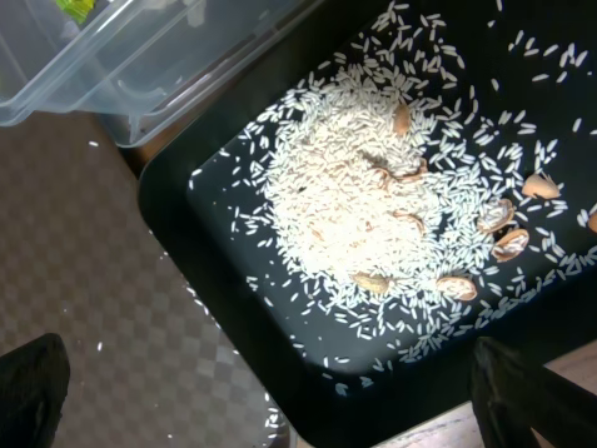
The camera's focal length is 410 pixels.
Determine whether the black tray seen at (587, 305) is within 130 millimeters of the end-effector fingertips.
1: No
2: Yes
1
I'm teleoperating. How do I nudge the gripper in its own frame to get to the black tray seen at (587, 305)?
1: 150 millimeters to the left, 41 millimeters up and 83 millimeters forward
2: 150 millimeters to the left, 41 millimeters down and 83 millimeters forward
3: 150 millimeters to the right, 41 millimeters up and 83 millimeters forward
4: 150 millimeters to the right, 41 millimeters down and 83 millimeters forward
4
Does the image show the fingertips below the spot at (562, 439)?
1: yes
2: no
2
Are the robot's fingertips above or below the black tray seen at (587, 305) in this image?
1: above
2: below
2
